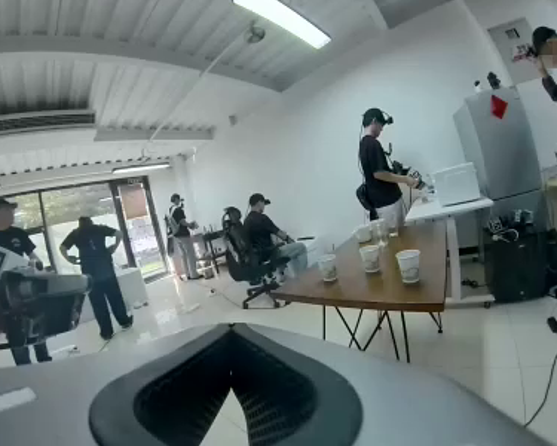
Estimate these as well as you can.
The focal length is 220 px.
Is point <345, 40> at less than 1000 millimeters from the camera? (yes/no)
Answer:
No.
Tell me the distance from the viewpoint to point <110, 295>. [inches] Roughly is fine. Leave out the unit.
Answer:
81
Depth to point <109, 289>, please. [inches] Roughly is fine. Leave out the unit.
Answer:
81
